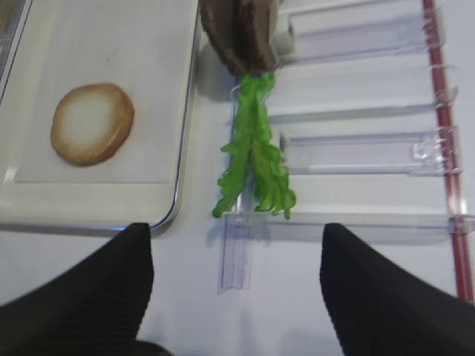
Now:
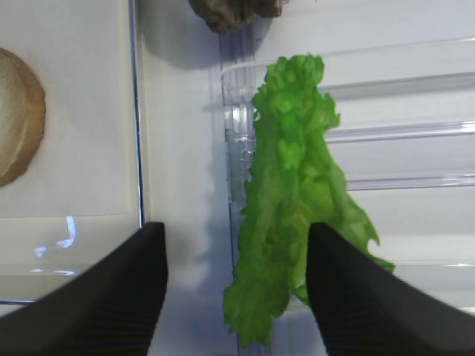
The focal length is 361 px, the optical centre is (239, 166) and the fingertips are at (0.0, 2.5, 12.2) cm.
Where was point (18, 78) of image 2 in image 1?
[122, 101]
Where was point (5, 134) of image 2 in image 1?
[107, 130]
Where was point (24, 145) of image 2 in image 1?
[116, 137]
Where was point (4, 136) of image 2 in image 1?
[106, 131]
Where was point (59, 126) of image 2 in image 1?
[138, 132]
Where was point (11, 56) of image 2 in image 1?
[120, 90]
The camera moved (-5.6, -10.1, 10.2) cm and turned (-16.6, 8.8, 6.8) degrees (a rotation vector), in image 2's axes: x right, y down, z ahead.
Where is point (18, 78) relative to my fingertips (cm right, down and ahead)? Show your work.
Same point in image 1: (122, 101)
Lens distortion: small
With the camera's turn undone = (122, 101) rotated by (16.6, -8.8, -6.8) degrees = (26, -4)
Parallax in y = -4 − 78 = -82 px
Pixels from centre = -4 − 166 = -170 px
Depth = (focal length × move down − pixels from centre × move ahead) ÷ parallax = (361 × (-10.1) − (-170) × 10.2) ÷ (-82) = (-3646.1 − (-1734)) ÷ (-82) = -1912.1 ÷ (-82) = 23.3 cm
Right of the camera ≈ -14.0 cm
Down from the camera ≈ -5.7 cm
From the fingertips = (right, down, depth) − fingertips = (-14.0, -5.7, 23.3) − (0.0, 2.5, 12.2) = (-14.0, -8.2, 11.1) cm
If I closed now, would that point be between the fingertips? no
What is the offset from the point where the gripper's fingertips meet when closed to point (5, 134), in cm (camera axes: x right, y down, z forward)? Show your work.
Same point in image 1: (107, 130)
Lens distortion: small
With the camera's turn undone = (107, 130) rotated by (16.6, -8.8, -6.8) degrees = (16, 33)
Parallax in y = 33 − 134 = -101 px
Pixels from centre = 33 − 166 = -133 px
Depth = (focal length × move down − pixels from centre × move ahead) ÷ parallax = (361 × (-10.1) − (-133) × 10.2) ÷ (-101) = (-3646.1 − (-1356.6)) ÷ (-101) = -2289.5 ÷ (-101) = 22.7 cm
Right of the camera ≈ -14.5 cm
Down from the camera ≈ -2.0 cm
From the fingertips = (right, down, depth) − fingertips = (-14.5, -2.0, 22.7) − (0.0, 2.5, 12.2) = (-14.5, -4.5, 10.5) cm
If I closed now, would that point be between the fingertips? no
